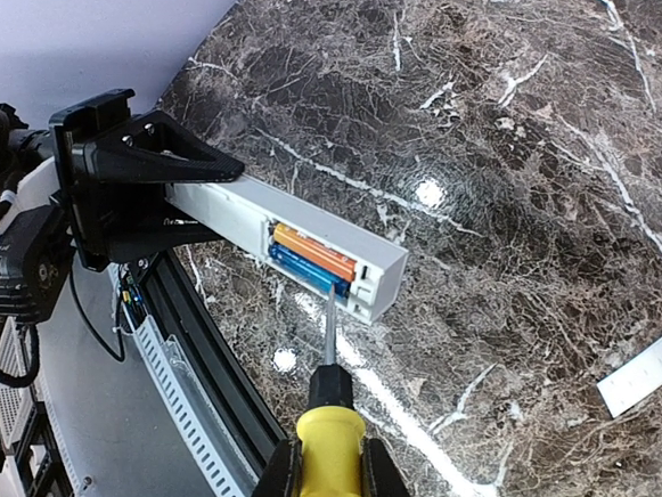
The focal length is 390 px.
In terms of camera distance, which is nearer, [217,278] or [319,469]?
[319,469]

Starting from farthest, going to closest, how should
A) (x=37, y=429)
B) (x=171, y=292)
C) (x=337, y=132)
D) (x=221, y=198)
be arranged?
(x=37, y=429)
(x=171, y=292)
(x=337, y=132)
(x=221, y=198)

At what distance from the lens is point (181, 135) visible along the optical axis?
201 millimetres

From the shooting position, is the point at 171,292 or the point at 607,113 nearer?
the point at 607,113

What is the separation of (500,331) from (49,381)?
78.1 cm

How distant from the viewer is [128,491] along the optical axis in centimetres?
42.2

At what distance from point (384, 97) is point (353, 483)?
0.348 m

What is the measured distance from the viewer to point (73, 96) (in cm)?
50.7

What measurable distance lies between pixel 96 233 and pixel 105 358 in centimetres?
40.2

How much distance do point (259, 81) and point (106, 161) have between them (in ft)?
1.080

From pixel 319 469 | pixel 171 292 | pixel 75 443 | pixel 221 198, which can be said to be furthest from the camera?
pixel 75 443

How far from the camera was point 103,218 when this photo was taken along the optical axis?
193 millimetres

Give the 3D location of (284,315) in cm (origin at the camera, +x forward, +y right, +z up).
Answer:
(35.8, -4.3, -6.2)

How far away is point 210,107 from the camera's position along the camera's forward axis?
49.3 centimetres

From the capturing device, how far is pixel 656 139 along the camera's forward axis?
22.3 centimetres

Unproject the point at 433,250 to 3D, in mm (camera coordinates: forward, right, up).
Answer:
(302, 81, -1)

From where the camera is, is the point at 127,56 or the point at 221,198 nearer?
the point at 221,198

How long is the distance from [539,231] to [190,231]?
9.40 inches

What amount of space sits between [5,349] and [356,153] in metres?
1.119

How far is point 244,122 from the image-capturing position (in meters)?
0.447

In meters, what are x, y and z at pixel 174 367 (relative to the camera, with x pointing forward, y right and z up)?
(0.415, -0.182, -0.138)

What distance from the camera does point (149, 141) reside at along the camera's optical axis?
0.198m

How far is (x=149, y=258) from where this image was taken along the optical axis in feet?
1.552
